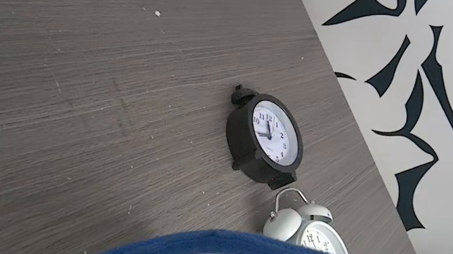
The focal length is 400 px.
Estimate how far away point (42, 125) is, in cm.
35.4
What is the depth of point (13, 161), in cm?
32.7
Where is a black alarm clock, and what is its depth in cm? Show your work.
Pixel: (263, 135)
Endpoints: (253, 179), (274, 97)
Apparent size = sqrt((274 - 253)^2 + (179 - 97)^2) = 85 px
True size: about 10.8 cm
Distance = focal length * true size / apparent size = 400 * 10.8 / 85 = 50.8 cm
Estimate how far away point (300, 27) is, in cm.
74.0
